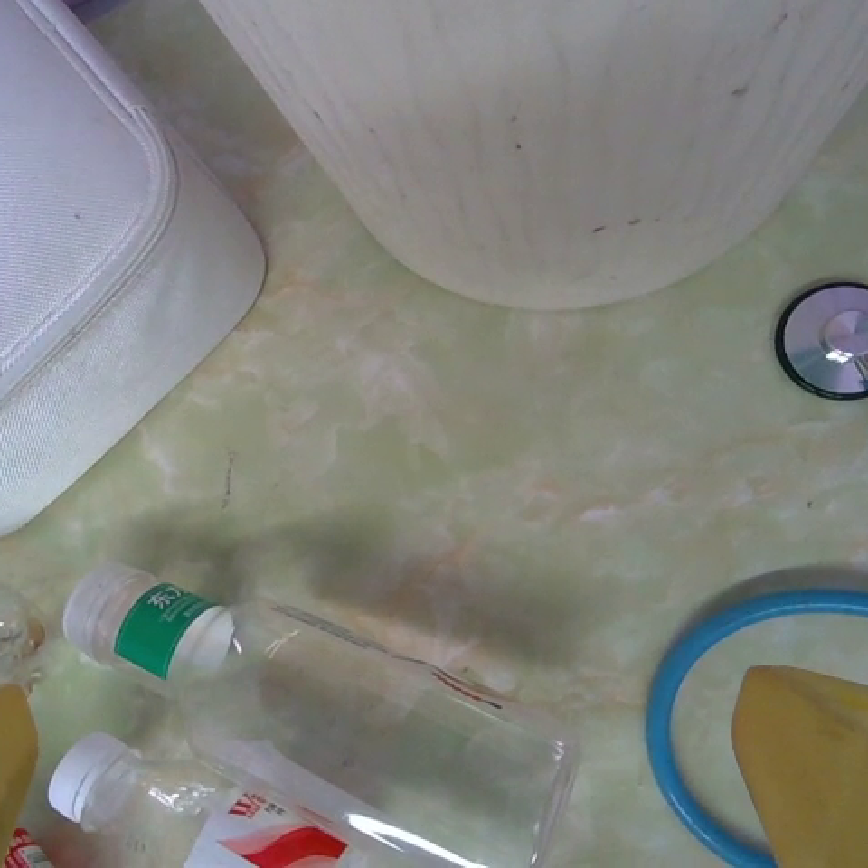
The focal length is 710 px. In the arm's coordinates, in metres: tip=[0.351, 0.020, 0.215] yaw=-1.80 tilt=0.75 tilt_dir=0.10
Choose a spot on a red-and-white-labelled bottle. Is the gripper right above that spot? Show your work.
Red-and-white-labelled bottle: at (201, 814)
Going straight down, the gripper lands at: (527, 651)
Error right in the picture: about -0.115 m
Error up in the picture: about -0.053 m
Picture right, in the arm's axes = (cos(yaw), sin(yaw)) = (cos(-1.80), sin(-1.80)) = (-0.227, -0.974)
Picture up, in the arm's axes = (-sin(yaw), cos(yaw)) = (0.974, -0.227)
Move = error right * picture right + error up * picture up = -0.115 * (-0.227, -0.974) + (-0.053) * (0.974, -0.227) = (-0.026, 0.124) m
Goal = tip + move = (0.351, 0.020) + (-0.026, 0.124) = (0.325, 0.144) m
Length of the move = sqrt((-0.026)^2 + 0.124^2) = 0.127 m
Lined up (within 0.02 m)? 0.127 >= 0.02, so no
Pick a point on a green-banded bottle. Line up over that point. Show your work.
Green-banded bottle: at (328, 679)
Going straight down, the gripper lands at: (527, 651)
Error right in the picture: about -0.066 m
Error up in the picture: about -0.007 m
Picture right, in the arm's axes = (cos(yaw), sin(yaw)) = (cos(-1.80), sin(-1.80)) = (-0.227, -0.974)
Picture up, in the arm's axes = (-sin(yaw), cos(yaw)) = (0.974, -0.227)
Move = error right * picture right + error up * picture up = -0.066 * (-0.227, -0.974) + (-0.007) * (0.974, -0.227) = (0.008, 0.066) m
Goal = tip + move = (0.351, 0.020) + (0.008, 0.066) = (0.359, 0.086) m
Length of the move = sqrt(0.008^2 + 0.066^2) = 0.066 m
Lined up to begin with (within 0.02 m)? 0.066 >= 0.02, so no
